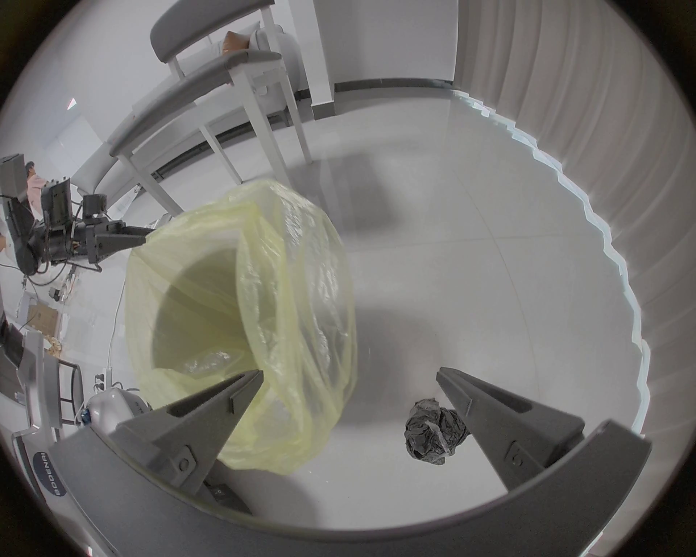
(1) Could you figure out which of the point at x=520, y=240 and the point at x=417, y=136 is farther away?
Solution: That's the point at x=417, y=136.
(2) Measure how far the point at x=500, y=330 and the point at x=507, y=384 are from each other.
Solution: I get 119 mm.
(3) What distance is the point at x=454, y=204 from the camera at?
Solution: Its depth is about 494 mm.
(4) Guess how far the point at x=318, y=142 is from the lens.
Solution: Depth: 771 mm.
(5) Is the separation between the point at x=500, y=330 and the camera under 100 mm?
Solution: nope
